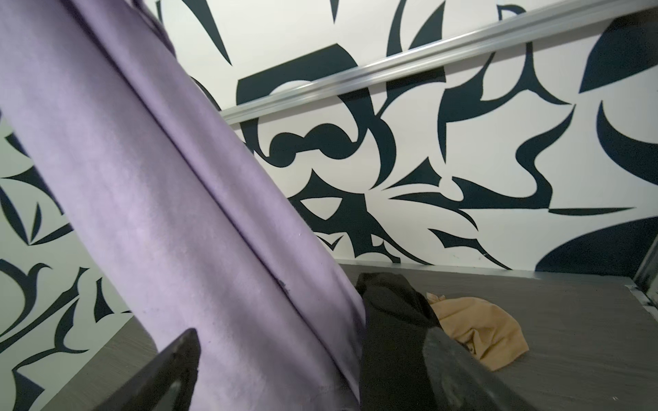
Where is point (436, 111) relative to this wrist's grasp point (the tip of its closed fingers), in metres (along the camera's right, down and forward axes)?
(0.215, -0.208, 0.310)

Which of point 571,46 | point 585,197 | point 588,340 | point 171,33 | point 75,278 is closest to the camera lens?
point 571,46

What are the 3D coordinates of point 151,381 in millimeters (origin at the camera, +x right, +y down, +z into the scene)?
(-47, 47, 66)

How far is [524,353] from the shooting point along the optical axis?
0.358 m

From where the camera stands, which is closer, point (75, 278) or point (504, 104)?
point (504, 104)

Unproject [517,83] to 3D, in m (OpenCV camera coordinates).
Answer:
(0.306, -0.176, 0.348)

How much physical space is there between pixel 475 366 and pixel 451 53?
1.301 ft

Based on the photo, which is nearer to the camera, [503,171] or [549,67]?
[549,67]

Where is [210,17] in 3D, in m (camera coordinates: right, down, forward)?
(-0.203, -0.347, 0.450)

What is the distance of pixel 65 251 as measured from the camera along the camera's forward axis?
2.008ft

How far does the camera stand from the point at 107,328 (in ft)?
2.245

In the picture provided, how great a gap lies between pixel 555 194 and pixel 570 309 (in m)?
0.184

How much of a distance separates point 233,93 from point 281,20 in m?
0.180

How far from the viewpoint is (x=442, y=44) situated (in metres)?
0.335

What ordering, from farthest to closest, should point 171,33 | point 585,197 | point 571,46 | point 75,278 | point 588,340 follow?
point 75,278, point 171,33, point 585,197, point 588,340, point 571,46

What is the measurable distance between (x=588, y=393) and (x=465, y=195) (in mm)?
302

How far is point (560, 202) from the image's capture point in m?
0.405

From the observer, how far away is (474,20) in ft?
1.075

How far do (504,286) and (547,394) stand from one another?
6.88 inches

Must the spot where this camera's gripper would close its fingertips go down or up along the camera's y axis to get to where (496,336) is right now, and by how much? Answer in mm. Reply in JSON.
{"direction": "down", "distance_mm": 143}

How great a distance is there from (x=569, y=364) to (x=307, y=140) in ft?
1.833

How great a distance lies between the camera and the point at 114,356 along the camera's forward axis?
0.580m

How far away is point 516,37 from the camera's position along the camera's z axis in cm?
30.1

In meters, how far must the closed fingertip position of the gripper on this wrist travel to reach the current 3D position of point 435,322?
0.135

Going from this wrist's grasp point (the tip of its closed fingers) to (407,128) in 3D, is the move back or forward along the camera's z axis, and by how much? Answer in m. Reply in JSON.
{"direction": "forward", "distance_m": 0.341}

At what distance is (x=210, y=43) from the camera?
1.561 feet

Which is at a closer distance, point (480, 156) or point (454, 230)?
point (480, 156)
